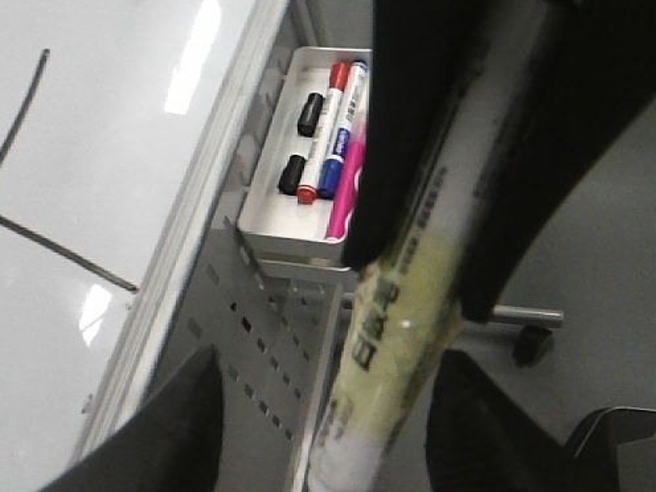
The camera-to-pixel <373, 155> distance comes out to 0.12 meters.
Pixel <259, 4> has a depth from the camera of 0.39 meters.
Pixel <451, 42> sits 0.10 meters from the camera.
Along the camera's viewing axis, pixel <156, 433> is 0.08 meters out.
